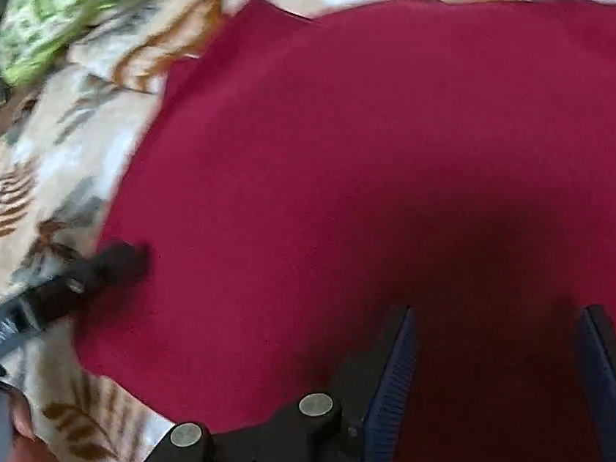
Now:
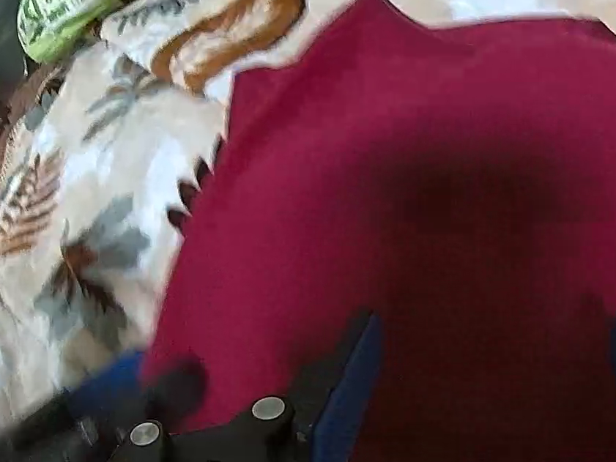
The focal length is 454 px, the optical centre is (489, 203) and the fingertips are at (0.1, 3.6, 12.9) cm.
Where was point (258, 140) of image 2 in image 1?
[174, 114]
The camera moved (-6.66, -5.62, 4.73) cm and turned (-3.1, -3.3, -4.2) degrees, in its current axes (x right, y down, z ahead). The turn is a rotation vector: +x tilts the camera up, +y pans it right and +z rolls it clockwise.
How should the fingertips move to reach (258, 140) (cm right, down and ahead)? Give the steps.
Same point in image 1: (174, 114)
Lens distortion: too large to triangulate
Estimated depth ≈ 17.0 cm
Right of the camera ≈ -9.6 cm
Down from the camera ≈ -2.6 cm
From the fingertips = (right, down, depth) - fingertips = (-9.6, -2.6, 17.0) - (0.1, 3.6, 12.9) = (-9.7, -6.2, 4.1) cm
Would closing now pinch that exact spot? no
